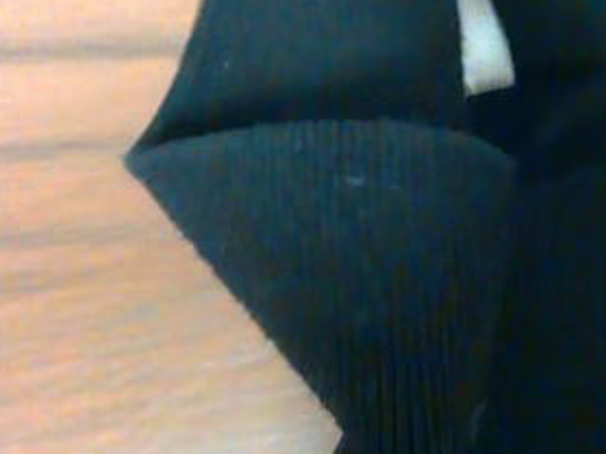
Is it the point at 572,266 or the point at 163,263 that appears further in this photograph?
the point at 163,263

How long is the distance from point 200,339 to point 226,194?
39 millimetres

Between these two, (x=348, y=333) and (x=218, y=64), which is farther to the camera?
(x=218, y=64)

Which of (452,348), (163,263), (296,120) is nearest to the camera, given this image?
(452,348)

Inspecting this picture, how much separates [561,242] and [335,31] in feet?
0.176

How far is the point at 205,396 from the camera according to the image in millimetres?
136

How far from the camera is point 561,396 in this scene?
0.115 metres

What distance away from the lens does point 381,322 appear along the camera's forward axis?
8.9 centimetres

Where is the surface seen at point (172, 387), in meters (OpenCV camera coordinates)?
(-0.023, 0.030, 0.138)

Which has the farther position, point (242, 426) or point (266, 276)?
point (242, 426)

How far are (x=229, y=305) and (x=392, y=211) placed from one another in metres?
0.049

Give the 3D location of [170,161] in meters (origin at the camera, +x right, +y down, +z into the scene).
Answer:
(-0.021, -0.011, 0.123)

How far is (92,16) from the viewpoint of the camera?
0.154 m

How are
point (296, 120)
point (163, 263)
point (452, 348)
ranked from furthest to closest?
point (163, 263), point (296, 120), point (452, 348)

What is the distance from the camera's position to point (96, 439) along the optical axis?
0.464ft

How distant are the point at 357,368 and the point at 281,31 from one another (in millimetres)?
60

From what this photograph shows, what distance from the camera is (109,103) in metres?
0.150

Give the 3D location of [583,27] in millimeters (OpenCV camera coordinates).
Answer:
(52, -37, 123)

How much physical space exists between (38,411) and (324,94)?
8.3 centimetres

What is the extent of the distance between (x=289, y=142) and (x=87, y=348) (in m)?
0.066

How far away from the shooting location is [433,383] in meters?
0.084

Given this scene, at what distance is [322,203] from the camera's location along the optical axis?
9.8cm

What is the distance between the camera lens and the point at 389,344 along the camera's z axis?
3.42 inches
